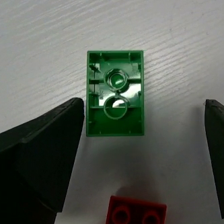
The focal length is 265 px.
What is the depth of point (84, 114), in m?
0.160
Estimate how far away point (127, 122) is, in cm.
14.8
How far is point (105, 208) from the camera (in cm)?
16.1
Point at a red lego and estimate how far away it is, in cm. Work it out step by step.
Pixel: (136, 215)
Edge pixels: (107, 214), (164, 220)
Apparent size = sqrt((164 - 107)**2 + (220 - 214)**2) = 57 px
Physical size ~ 3.2 cm
Depth = focal length * physical size / apparent size = 265 * 3.2 / 57 = 14.9 cm
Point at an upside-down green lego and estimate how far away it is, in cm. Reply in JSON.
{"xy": [115, 93], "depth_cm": 14.9}
